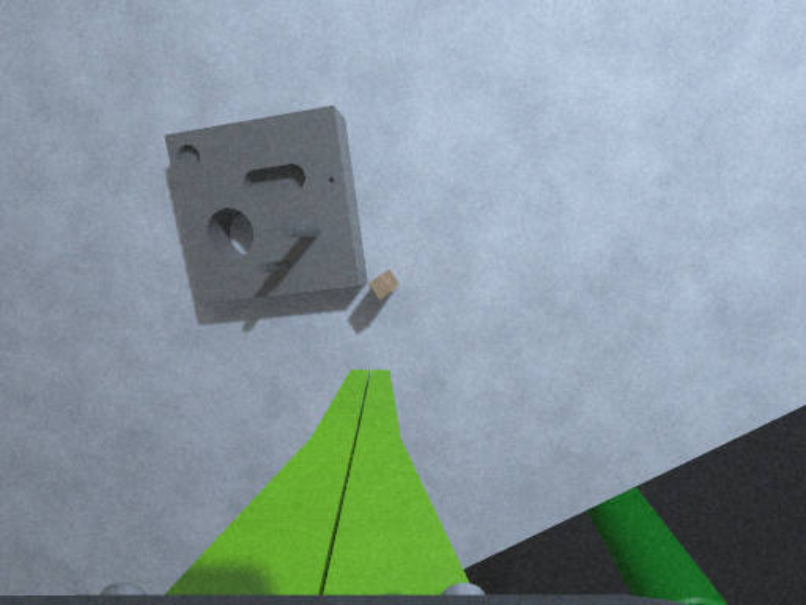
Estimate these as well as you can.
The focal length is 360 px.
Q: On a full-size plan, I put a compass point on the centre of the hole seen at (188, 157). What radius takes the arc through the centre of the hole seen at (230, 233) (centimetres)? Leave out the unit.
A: 8.1
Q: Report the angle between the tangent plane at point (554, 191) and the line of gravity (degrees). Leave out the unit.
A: 90
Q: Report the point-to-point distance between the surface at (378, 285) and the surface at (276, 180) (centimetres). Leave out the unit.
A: 15.1
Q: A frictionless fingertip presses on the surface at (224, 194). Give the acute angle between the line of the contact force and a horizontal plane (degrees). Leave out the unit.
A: 90
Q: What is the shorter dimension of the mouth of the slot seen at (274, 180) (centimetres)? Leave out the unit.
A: 2.5
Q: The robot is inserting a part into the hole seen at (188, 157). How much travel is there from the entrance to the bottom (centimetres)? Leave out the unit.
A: 0.8
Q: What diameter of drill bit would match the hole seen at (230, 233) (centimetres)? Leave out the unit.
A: 4.9
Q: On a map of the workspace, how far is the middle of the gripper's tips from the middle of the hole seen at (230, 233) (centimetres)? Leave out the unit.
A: 19.2
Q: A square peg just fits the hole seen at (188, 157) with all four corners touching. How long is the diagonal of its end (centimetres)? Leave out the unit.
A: 2.4
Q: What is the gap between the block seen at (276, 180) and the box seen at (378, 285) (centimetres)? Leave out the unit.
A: 1.2
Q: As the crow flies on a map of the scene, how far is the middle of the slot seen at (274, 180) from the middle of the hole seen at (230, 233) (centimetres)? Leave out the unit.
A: 7.0
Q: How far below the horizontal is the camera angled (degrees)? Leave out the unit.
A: 78
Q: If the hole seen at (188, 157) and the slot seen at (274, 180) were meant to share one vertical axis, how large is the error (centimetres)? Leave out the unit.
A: 8.8
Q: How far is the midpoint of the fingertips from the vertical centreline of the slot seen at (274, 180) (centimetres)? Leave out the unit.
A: 17.1
